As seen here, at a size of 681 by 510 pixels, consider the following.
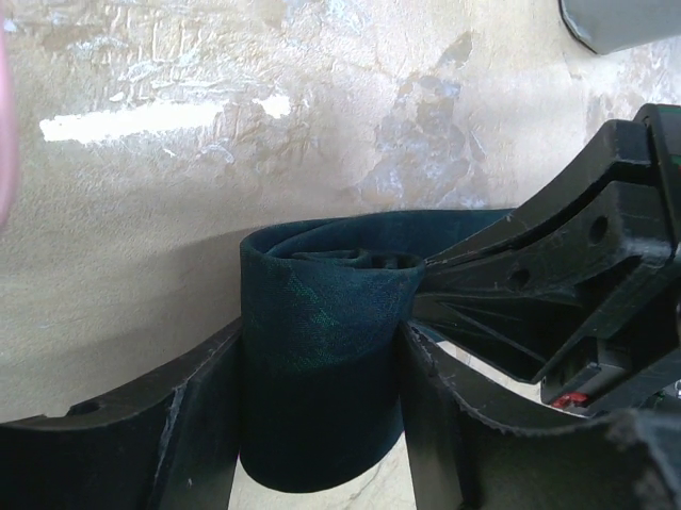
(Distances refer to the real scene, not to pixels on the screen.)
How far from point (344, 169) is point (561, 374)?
12.3cm

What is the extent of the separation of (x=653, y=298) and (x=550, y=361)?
0.05 metres

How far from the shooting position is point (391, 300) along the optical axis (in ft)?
0.40

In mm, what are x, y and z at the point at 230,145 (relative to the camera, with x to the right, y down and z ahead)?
(-42, -42, 160)

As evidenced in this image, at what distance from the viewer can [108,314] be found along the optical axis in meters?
0.14

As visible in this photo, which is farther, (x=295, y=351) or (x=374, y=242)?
(x=374, y=242)

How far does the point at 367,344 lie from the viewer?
12.0 cm

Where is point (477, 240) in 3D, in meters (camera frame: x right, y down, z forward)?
(0.055, -0.006, 0.164)

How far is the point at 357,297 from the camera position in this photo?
0.11 meters

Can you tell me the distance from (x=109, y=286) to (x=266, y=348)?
66 millimetres

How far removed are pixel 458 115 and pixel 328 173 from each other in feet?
0.31

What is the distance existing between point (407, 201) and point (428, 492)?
15.2 centimetres

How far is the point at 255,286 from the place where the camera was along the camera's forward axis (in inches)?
4.57

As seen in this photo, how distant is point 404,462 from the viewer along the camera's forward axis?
24.8cm

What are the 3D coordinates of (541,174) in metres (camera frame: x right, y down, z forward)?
(0.143, -0.058, 0.292)

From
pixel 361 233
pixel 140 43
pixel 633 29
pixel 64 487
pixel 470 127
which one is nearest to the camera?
pixel 64 487

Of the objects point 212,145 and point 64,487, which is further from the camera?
point 212,145

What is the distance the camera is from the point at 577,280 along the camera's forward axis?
0.12m

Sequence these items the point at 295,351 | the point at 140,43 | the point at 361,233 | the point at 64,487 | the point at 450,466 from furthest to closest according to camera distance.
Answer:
the point at 361,233 > the point at 140,43 > the point at 295,351 > the point at 450,466 > the point at 64,487

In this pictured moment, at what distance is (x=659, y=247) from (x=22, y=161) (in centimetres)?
17.6

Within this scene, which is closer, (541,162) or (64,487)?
(64,487)

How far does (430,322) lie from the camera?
0.627ft

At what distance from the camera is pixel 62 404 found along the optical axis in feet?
0.45
